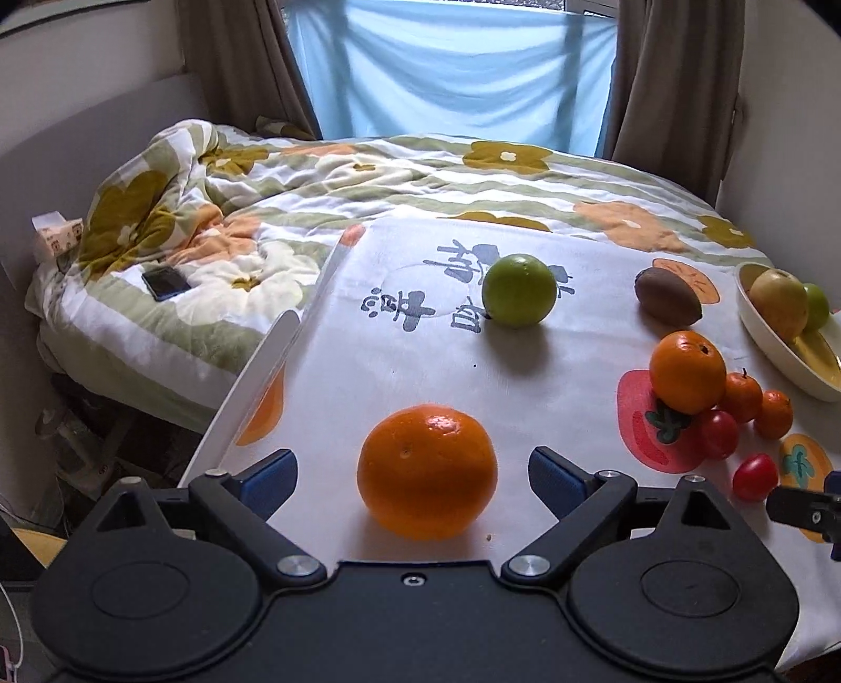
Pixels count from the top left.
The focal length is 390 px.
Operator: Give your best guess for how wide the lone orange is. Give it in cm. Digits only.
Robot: 5.9
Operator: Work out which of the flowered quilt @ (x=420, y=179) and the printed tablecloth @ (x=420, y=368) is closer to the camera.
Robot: printed tablecloth
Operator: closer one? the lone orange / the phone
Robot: lone orange
